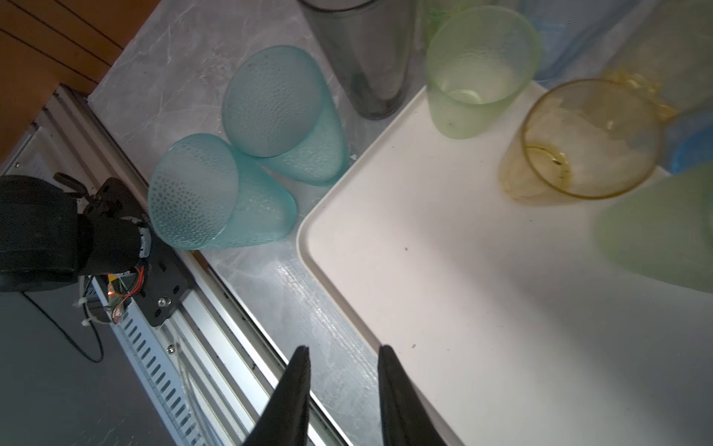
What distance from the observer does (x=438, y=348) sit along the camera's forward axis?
22.7 centimetres

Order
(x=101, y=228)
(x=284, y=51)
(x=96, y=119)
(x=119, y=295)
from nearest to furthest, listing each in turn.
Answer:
(x=284, y=51)
(x=101, y=228)
(x=119, y=295)
(x=96, y=119)

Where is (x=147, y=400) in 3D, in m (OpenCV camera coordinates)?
(-0.234, 0.203, 0.293)

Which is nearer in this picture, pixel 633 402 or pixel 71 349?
pixel 633 402

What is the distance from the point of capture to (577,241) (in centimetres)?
21.4

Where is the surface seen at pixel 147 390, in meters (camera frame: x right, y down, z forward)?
(-0.236, 0.192, 0.295)

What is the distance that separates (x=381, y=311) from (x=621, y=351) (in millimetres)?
189

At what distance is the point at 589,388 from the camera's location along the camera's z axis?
198mm

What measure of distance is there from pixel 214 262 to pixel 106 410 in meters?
0.216

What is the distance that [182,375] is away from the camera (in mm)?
285

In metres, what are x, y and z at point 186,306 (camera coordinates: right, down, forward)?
(-0.192, 0.101, 0.299)

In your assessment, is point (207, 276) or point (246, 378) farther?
point (207, 276)

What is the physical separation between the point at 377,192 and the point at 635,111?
0.185 meters

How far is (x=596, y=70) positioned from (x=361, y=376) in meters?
0.347

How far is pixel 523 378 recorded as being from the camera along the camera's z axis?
209 millimetres

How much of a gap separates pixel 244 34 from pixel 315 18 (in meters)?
0.250

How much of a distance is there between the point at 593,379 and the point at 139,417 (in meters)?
0.459

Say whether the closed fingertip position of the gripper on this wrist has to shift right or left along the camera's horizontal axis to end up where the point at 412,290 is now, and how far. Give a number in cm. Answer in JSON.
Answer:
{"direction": "right", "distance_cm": 6.3}

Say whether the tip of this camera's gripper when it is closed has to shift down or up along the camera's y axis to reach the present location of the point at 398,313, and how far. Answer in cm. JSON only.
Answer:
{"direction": "down", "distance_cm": 3.7}

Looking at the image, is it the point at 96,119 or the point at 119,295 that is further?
the point at 96,119

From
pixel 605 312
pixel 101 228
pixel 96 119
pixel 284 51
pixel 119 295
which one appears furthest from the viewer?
pixel 96 119

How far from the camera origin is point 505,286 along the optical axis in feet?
0.726

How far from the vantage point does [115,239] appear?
277mm

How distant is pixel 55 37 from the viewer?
1.186 ft

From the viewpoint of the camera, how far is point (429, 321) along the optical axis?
23.2 centimetres

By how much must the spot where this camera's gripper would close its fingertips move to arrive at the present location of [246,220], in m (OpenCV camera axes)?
(-0.074, -0.047, 0.093)

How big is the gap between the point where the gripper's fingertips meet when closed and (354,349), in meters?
0.169
